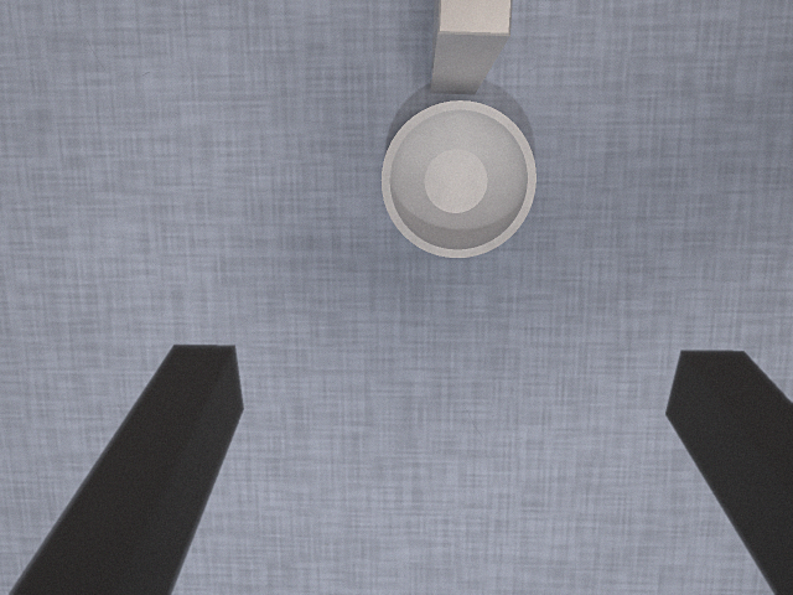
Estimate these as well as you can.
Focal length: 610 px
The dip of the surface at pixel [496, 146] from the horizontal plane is 38°.
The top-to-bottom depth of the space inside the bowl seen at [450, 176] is 24 mm.
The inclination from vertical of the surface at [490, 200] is 63°.
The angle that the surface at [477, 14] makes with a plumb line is 90°.
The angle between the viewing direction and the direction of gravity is 10°.
